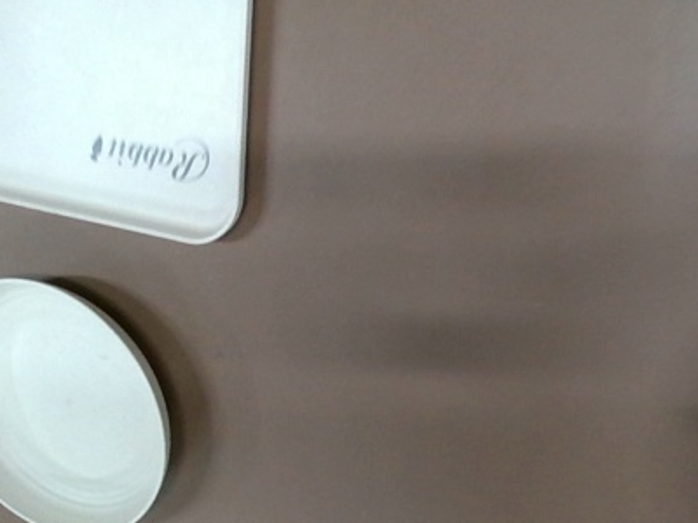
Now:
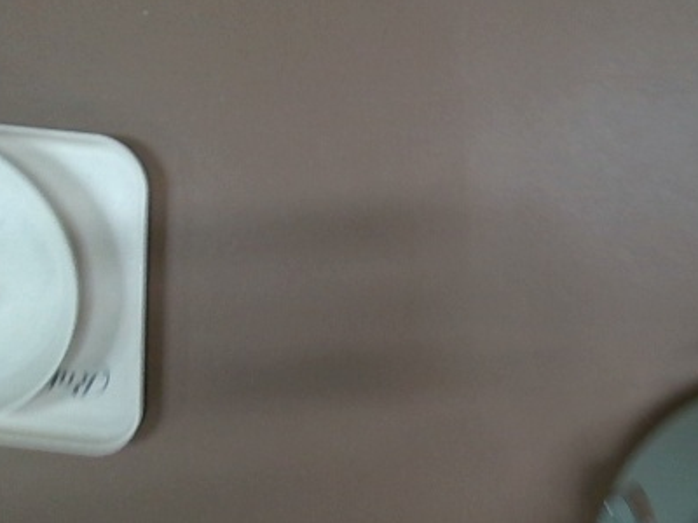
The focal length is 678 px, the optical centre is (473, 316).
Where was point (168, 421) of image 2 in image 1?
[275, 219]
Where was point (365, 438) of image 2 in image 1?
[501, 256]
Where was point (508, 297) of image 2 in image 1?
out of view
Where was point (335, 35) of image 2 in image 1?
out of view
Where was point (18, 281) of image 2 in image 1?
[121, 42]
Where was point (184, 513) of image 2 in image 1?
[289, 329]
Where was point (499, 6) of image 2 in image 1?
out of view
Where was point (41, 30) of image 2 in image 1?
out of view
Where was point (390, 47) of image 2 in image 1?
out of view
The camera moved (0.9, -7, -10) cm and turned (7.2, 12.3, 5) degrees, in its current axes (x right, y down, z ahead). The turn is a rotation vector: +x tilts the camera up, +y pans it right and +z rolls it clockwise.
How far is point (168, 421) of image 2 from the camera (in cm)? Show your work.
Match in image 1: (275, 219)
Lens distortion: small
Without the rotation = (275, 219) rotated by (-7.2, -12.3, -5) degrees = (102, 326)
Parallax in y = 326 - 421 = -95 px
Pixels from centre = 326 - 316 = 10 px
Depth = (focal length * move down - pixels from centre * move ahead) / parallax = (678 * (-7) - 10 * (-10)) / (-95) = (-4746 - (-100)) / (-95) = -4646 / (-95) = 48.9 cm
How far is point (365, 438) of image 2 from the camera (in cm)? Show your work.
Match in image 1: (501, 256)
Lens distortion: small
Without the rotation = (501, 256) rotated by (-7.2, -12.3, -5) degrees = (353, 346)
Parallax in y = 346 - 438 = -92 px
Pixels from centre = 346 - 316 = 30 px
Depth = (focal length * move down - pixels from centre * move ahead) / parallax = (678 * (-7) - 30 * (-10)) / (-92) = (-4746 - (-300)) / (-92) = -4446 / (-92) = 48.3 cm
